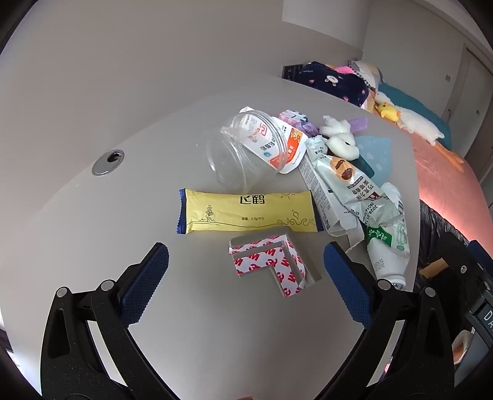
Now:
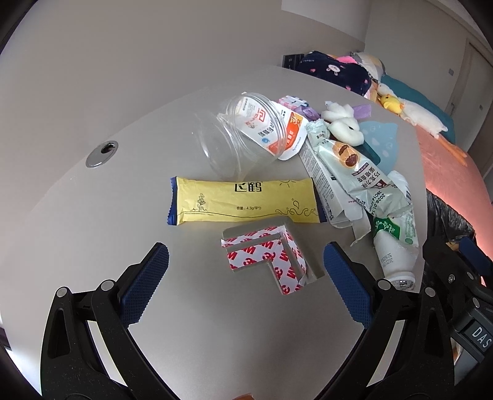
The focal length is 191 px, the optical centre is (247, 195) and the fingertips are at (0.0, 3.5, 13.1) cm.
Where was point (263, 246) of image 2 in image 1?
[266, 253]
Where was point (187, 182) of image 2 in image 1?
[195, 194]
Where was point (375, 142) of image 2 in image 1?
[369, 156]
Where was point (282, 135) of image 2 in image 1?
[283, 150]
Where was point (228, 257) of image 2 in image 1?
[234, 263]
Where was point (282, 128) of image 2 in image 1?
[283, 143]
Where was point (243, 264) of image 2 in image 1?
[249, 269]
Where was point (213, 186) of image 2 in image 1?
[220, 198]
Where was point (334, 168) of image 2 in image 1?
[331, 181]
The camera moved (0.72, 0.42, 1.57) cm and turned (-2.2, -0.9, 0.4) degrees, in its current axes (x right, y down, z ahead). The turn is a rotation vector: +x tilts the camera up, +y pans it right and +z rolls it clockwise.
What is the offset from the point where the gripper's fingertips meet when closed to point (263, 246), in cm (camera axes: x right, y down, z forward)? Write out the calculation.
Match in image 1: (266, 253)
Lens distortion: small
With the camera's turn undone = (266, 253) rotated by (2.2, 0.9, -0.4) degrees = (269, 245)
Disparity in x = 269 − 263 = 6 px, too small to triangulate
Depth ≈ 14.3 cm
Right of the camera = (x − centre x) × depth ÷ focal length = (263 − 247) × 14.3 ÷ 191 = 1.2 cm
Down from the camera = (y − centre y) × depth ÷ focal length = (246 − 195) × 14.3 ÷ 191 = 3.8 cm
Offset = (right, down, depth) − fingertips = (1.2, 3.8, 14.3) − (0.0, 3.5, 13.1) = (1.2, 0.3, 1.2) cm
Would closing now pinch that exact spot? maybe
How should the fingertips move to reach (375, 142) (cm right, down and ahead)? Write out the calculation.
Match in image 1: (369, 156)
Lens distortion: too large to triangulate
Depth ≈ 17.0 cm
Right of the camera ≈ 14.2 cm
Down from the camera ≈ -5.9 cm
Offset = (right, down, depth) − fingertips = (14.2, -5.9, 17.0) − (0.0, 3.5, 13.1) = (14.2, -9.4, 3.9) cm
Would closing now pinch that exact spot? no
